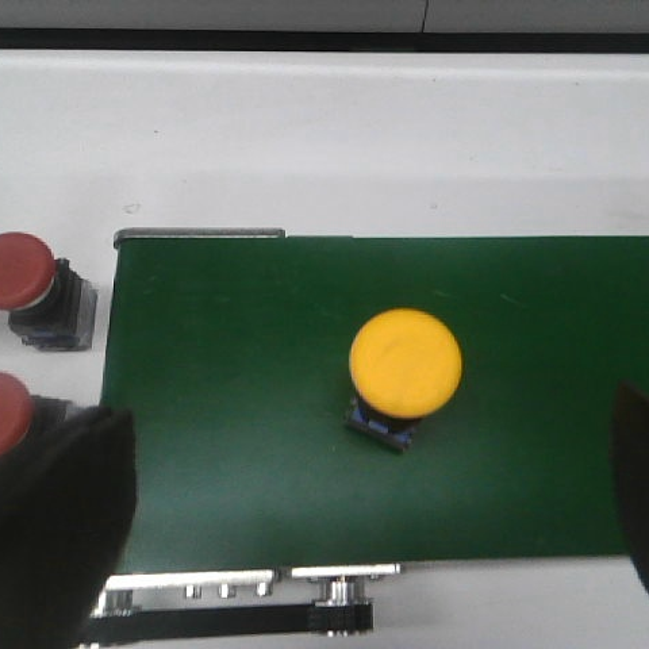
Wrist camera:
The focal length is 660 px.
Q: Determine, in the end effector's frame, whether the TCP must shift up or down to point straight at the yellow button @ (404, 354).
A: Down.
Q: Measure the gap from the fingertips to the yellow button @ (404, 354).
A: Roughly 0.122 m.
